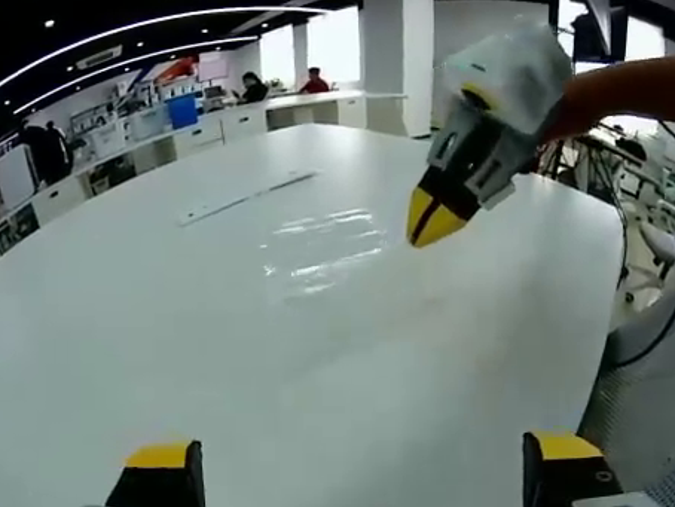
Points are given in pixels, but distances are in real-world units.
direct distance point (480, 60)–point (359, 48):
215.5 in
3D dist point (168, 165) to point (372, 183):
29.3 in
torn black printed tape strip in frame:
no
